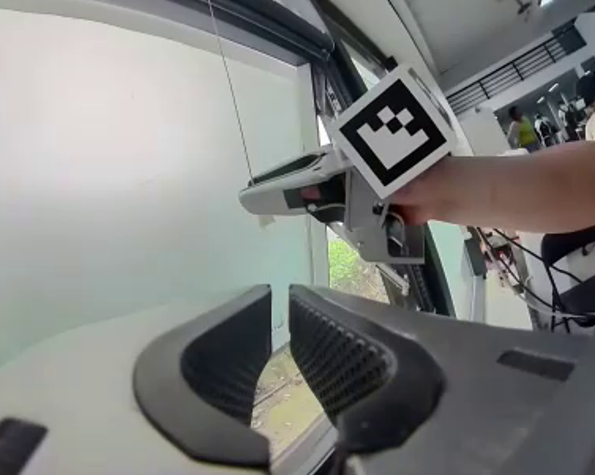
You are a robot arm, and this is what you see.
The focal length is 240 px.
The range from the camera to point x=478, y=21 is 1.707 meters.
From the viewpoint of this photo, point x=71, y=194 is 0.260 meters away.
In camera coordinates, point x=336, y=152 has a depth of 0.181 meters.
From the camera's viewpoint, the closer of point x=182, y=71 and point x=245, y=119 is point x=182, y=71.
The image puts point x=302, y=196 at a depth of 0.205 meters.
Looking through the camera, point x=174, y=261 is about 0.410 meters away.
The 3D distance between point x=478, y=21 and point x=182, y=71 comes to 3.538 meters.
